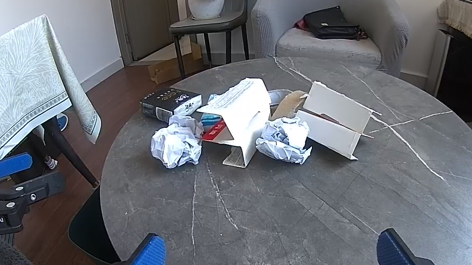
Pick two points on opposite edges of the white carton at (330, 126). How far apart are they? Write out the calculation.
True size: about 5.3 cm
Edge pixels: (322, 144), (347, 96)
Size in pixels = sqrt((347 - 322)^2 + (144 - 96)^2) = 54 px
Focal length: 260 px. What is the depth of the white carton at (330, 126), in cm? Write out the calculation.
Depth = focal length * true size / size in pixels = 260 * 5.3 / 54 = 25.5 cm
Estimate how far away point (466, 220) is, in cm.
18.6
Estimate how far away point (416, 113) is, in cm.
33.0
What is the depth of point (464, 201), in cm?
20.4
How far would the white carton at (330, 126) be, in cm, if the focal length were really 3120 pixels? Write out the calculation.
Depth = focal length * true size / size in pixels = 3120 * 5.3 / 54 = 306.2 cm
